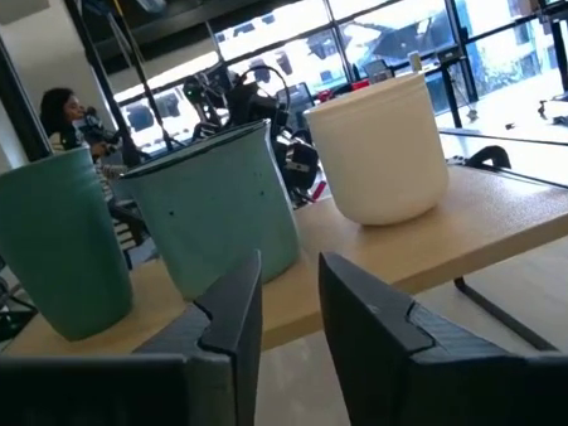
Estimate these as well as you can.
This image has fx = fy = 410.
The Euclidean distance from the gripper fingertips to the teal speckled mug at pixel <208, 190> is 14 centimeters.
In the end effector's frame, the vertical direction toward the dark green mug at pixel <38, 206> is down.
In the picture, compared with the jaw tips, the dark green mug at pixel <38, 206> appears higher.
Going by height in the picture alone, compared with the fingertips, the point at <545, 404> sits lower.
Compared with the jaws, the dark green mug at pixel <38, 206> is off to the left.
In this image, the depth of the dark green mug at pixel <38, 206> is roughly 26 centimeters.
